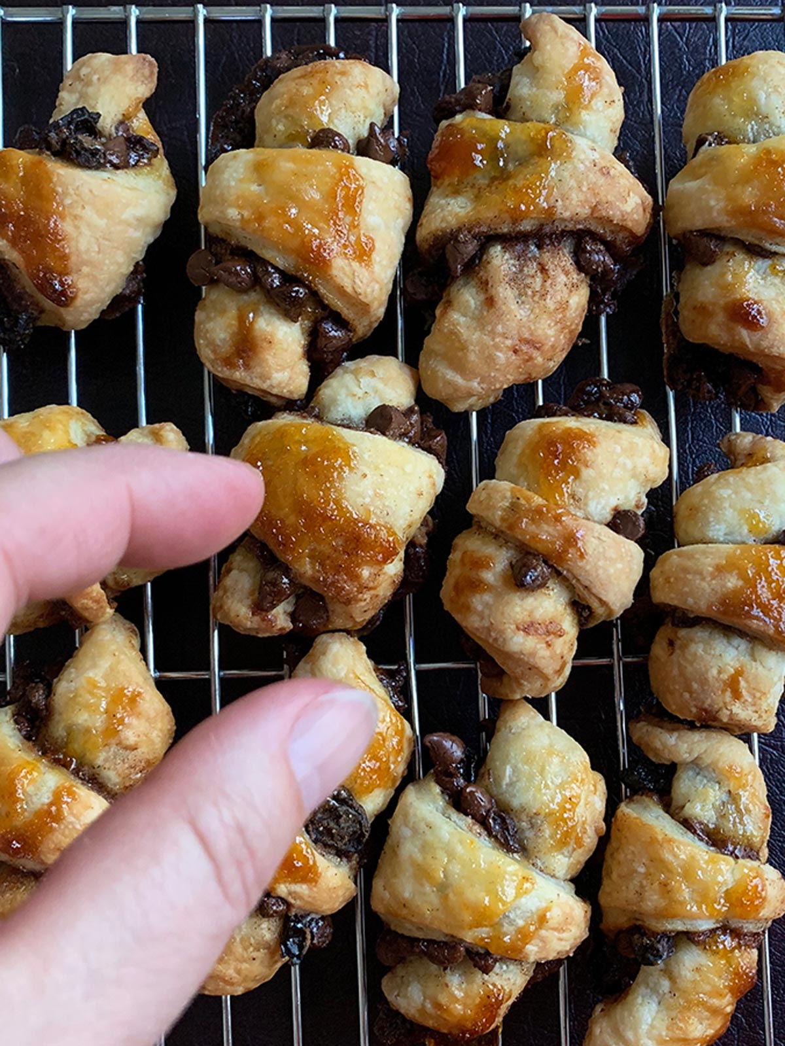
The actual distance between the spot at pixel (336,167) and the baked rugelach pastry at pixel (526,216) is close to 3.4 centimetres.
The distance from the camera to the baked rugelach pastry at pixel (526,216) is 25.7 centimetres.
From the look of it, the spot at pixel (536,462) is 26.0 centimetres from the camera.
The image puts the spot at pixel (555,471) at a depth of 25.8 centimetres.
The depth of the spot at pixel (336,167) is 25.5 centimetres.
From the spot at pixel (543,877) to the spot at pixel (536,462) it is 7.2 centimetres.
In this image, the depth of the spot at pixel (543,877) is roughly 25.7 centimetres.
